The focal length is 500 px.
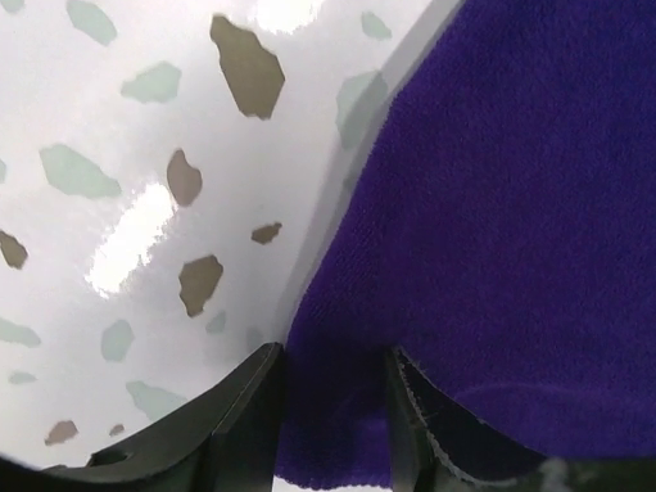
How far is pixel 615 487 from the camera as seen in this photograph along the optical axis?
0.099 ft

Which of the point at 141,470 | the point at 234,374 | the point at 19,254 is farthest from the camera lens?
the point at 19,254

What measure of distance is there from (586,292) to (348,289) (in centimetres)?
7.5

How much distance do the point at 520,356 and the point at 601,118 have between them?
0.074 meters

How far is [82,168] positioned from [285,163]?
1.99 inches

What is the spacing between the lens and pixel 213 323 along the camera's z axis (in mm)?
147

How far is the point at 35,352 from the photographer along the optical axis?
14.4 cm

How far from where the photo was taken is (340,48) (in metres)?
0.127

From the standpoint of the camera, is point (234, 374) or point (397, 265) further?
point (397, 265)

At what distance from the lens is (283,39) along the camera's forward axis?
0.411 feet

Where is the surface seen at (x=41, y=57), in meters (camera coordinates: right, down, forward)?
(-0.066, -0.044, 0.122)

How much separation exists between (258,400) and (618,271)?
11.7 centimetres

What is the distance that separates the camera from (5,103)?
4.87 inches

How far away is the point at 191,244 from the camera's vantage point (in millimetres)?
139

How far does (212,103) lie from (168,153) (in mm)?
17

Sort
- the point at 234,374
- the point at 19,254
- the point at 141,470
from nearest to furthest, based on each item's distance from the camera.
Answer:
the point at 141,470
the point at 234,374
the point at 19,254

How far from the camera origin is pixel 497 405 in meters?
0.161

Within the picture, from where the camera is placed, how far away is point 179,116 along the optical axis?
128 millimetres

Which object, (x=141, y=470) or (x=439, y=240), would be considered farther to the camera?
(x=439, y=240)

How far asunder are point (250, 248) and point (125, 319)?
1.62 inches

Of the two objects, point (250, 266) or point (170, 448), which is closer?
point (170, 448)

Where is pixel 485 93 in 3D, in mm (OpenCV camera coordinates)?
(41, -40, 129)

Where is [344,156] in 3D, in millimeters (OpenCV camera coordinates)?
(5, -24, 135)
